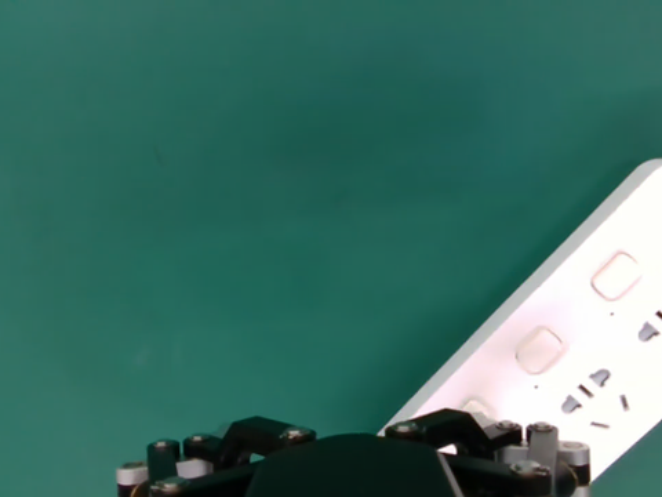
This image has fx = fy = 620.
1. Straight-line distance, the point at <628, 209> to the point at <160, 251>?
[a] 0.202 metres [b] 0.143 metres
a
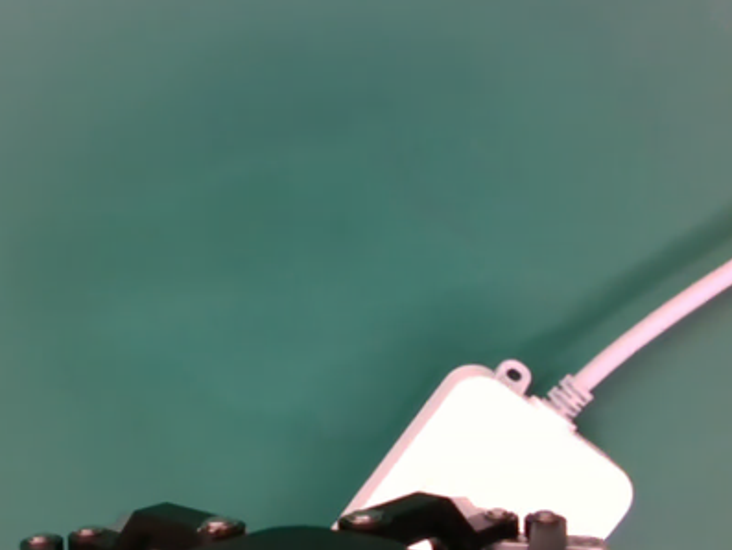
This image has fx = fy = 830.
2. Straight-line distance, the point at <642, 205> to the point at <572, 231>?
0.026 metres
